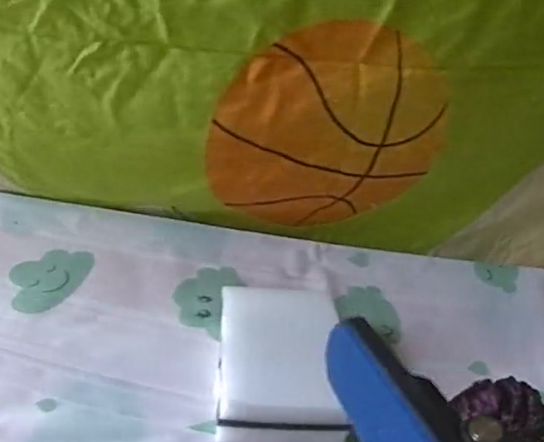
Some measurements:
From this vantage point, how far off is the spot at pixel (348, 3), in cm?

approximately 25.4 centimetres

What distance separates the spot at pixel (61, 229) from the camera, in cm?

approximately 32.2 centimetres

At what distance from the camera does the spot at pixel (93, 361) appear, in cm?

approximately 22.6 centimetres

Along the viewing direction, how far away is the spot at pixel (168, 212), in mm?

approximately 341 millimetres

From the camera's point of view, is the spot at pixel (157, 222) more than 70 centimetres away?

no

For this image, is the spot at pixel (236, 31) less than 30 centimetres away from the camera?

yes

